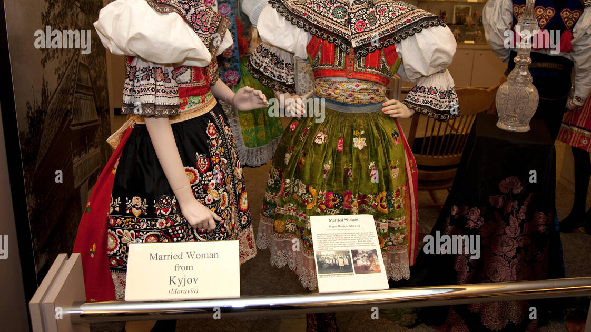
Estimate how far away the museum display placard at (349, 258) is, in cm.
106.0
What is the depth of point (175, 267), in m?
0.998
